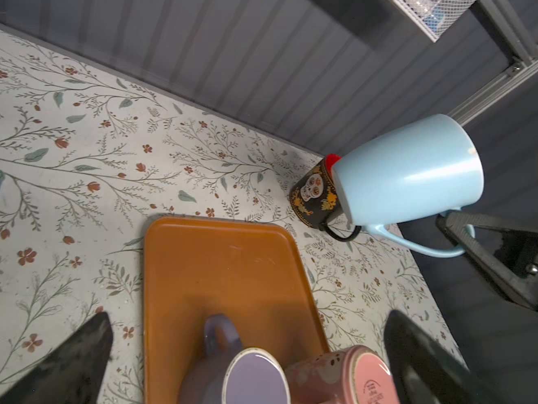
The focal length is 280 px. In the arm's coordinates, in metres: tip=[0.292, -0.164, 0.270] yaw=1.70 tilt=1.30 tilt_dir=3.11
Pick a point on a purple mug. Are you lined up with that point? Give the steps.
Purple mug: at (235, 382)
Spot straight below the gripper: below the picture
Gap right in the picture ≈ 0.092 m
Gap up in the picture ≈ 0.018 m
Picture right, in the arm's axes = (cos(yaw), sin(yaw)) = (cos(1.70), sin(1.70)) = (-0.129, 0.992)
Picture up, in the arm's axes = (-sin(yaw), cos(yaw)) = (-0.992, -0.129)
Move = gap right × picture right + gap up × picture up = 0.092 × (-0.129, 0.992) + 0.018 × (-0.992, -0.129) = (-0.030, 0.089) m
Target = tip + move = (0.292, -0.164) + (-0.030, 0.089) = (0.262, -0.075) m
Distance to move = √((-0.030)² + 0.089²) = 0.094 m
Lined up (within 0.02 m)? 0.094 ≥ 0.02, so no
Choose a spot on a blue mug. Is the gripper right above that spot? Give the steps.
Blue mug: at (411, 175)
Spot straight below the gripper: below the picture
Gap right in the picture ≈ 0.152 m
Gap up in the picture ≈ 0.129 m
Picture right, in the arm's axes = (cos(yaw), sin(yaw)) = (cos(1.70), sin(1.70)) = (-0.129, 0.992)
Picture up, in the arm's axes = (-sin(yaw), cos(yaw)) = (-0.992, -0.129)
Move = gap right × picture right + gap up × picture up = 0.152 × (-0.129, 0.992) + 0.129 × (-0.992, -0.129) = (-0.148, 0.134) m
Target = tip + move = (0.292, -0.164) + (-0.148, 0.134) = (0.144, -0.030) m
Distance to move = √((-0.148)² + 0.134²) = 0.200 m
Lined up (within 0.02 m)? 0.200 ≥ 0.02, so no
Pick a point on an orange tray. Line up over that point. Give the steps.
Orange tray: at (227, 267)
Spot straight below the gripper: below the picture
Gap right in the picture ≈ 0.120 m
Gap up in the picture ≈ 0.163 m
Picture right, in the arm's axes = (cos(yaw), sin(yaw)) = (cos(1.70), sin(1.70)) = (-0.129, 0.992)
Picture up, in the arm's axes = (-sin(yaw), cos(yaw)) = (-0.992, -0.129)
Move = gap right × picture right + gap up × picture up = 0.120 × (-0.129, 0.992) + 0.163 × (-0.992, -0.129) = (-0.177, 0.098) m
Target = tip + move = (0.292, -0.164) + (-0.177, 0.098) = (0.115, -0.066) m
Distance to move = √((-0.177)² + 0.098²) = 0.202 m
Already lined up (within 0.02 m)? 0.202 ≥ 0.02, so no
